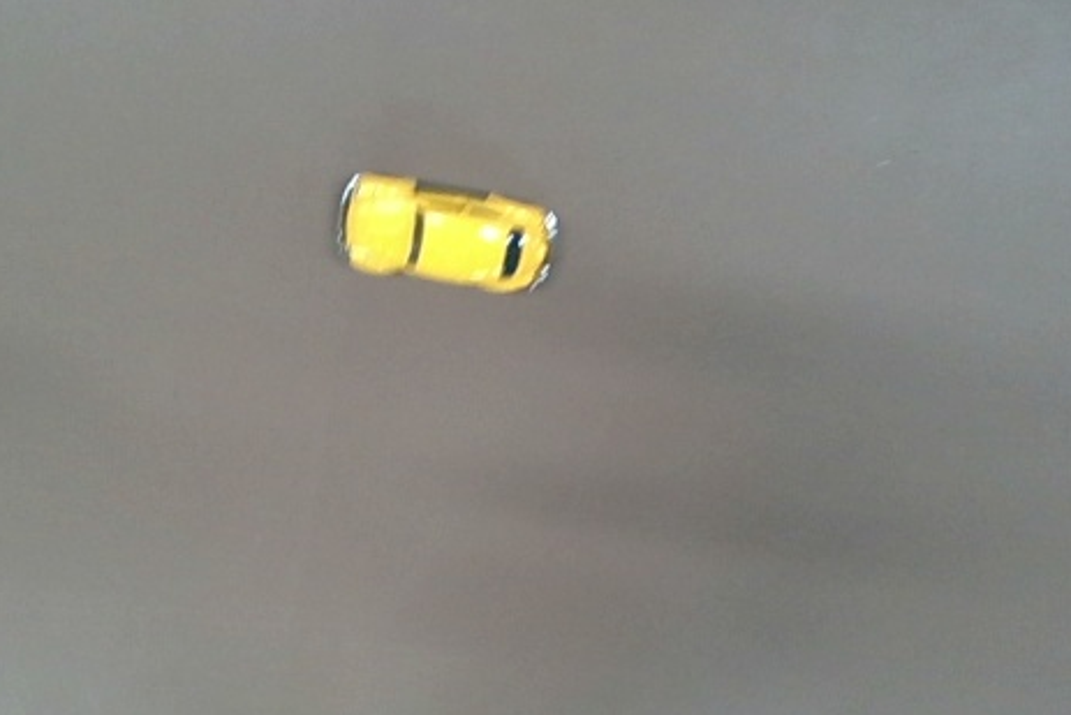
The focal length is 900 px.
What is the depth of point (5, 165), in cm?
46.7
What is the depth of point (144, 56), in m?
0.446
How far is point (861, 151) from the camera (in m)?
0.461
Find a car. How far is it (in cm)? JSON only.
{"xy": [447, 232], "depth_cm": 44.5}
